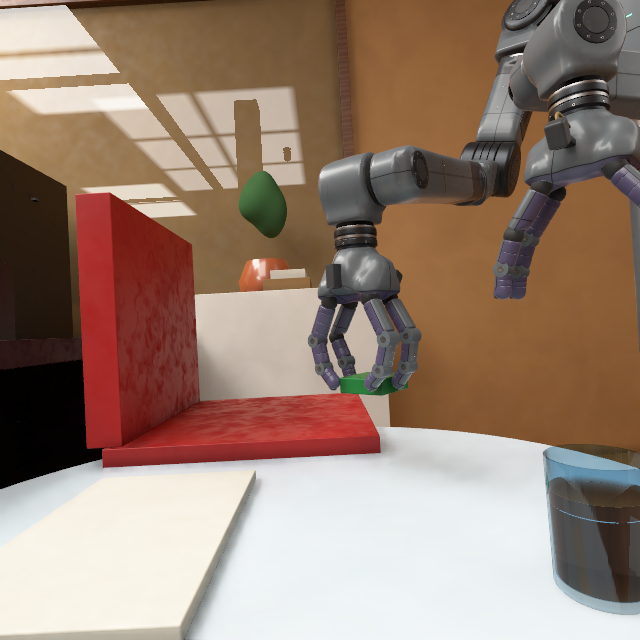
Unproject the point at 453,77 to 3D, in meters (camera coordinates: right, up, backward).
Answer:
(0.703, 1.277, -2.400)

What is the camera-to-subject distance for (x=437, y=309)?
93.64 inches

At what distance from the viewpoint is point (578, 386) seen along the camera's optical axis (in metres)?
2.364

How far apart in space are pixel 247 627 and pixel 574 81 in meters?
0.595

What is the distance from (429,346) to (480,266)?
0.496 meters

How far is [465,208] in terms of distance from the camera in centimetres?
238.7

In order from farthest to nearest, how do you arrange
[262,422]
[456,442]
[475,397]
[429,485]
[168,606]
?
[475,397], [262,422], [456,442], [429,485], [168,606]

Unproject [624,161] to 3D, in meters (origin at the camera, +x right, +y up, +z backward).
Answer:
(0.303, 0.158, -0.453)

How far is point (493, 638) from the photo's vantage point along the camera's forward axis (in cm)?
29.9

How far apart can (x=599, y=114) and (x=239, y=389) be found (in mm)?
1638

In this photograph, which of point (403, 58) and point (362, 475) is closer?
point (362, 475)

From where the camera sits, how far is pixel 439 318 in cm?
237.8

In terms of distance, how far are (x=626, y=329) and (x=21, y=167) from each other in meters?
2.960

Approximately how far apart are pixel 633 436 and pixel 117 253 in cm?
262.0

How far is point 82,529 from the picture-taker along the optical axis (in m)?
0.476

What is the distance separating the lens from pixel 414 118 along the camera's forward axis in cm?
239.8

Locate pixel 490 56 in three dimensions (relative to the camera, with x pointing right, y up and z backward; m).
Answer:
(0.898, 1.387, -2.400)

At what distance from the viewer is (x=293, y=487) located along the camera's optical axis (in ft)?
1.994

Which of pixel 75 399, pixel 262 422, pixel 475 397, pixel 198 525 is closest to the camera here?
pixel 198 525

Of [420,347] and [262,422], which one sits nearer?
[262,422]

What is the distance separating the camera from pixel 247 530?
484 millimetres

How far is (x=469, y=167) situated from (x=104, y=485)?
0.726 m

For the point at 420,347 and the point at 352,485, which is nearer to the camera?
the point at 352,485
